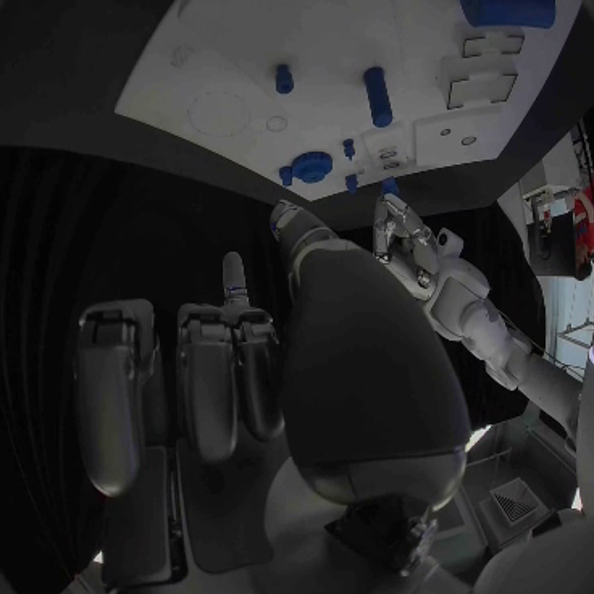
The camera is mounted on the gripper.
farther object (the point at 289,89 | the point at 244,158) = point at 244,158
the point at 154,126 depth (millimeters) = 168
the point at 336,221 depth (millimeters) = 706
